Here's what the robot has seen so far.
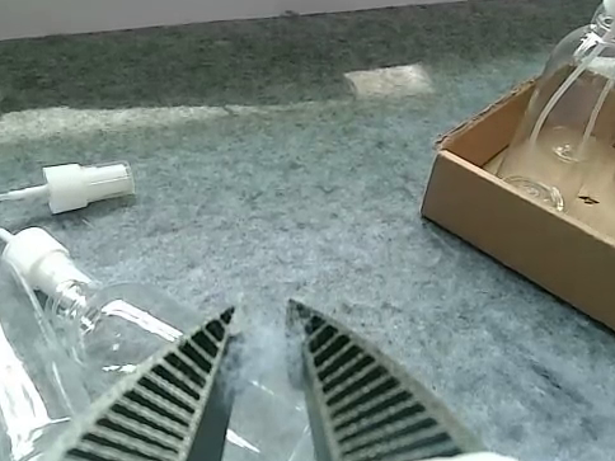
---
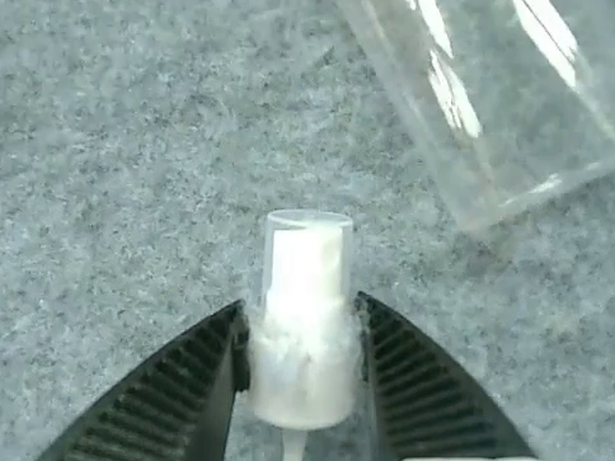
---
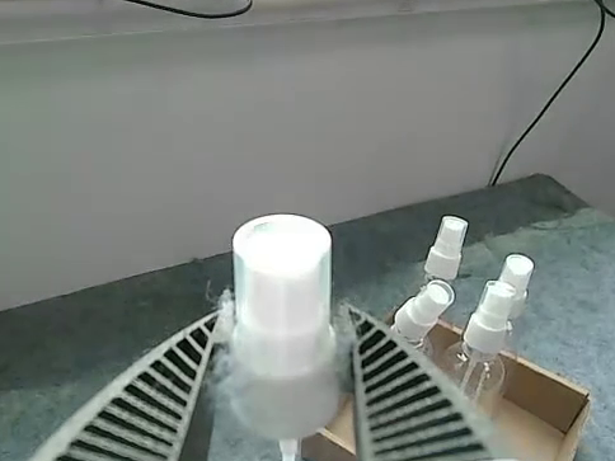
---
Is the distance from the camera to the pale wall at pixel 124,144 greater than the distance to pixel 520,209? No
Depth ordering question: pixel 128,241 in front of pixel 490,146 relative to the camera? Yes
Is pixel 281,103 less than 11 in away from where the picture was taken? No
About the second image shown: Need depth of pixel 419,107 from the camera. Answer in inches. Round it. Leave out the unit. 6
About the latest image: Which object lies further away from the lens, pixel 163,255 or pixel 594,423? pixel 163,255
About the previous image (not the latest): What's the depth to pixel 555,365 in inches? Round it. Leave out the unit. 5
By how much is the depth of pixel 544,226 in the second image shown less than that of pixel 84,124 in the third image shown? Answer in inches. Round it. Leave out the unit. 12
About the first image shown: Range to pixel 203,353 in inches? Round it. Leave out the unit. 5
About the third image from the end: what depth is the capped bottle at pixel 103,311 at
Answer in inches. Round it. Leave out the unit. 9
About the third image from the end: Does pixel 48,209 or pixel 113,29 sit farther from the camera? pixel 113,29
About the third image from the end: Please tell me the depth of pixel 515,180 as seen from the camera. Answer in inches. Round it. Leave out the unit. 13
